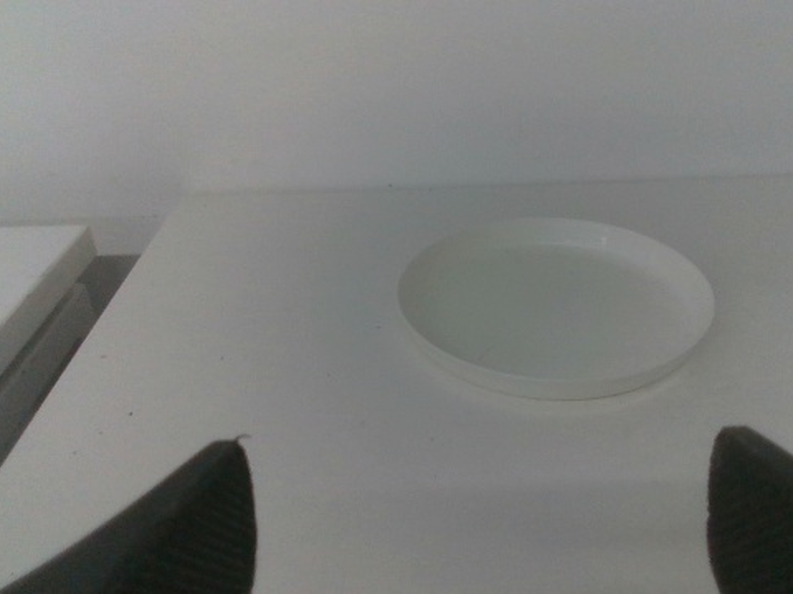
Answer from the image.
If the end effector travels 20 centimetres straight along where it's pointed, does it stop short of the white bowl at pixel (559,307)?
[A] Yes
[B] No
[A] Yes
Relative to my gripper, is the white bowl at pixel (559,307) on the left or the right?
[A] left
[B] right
[B] right
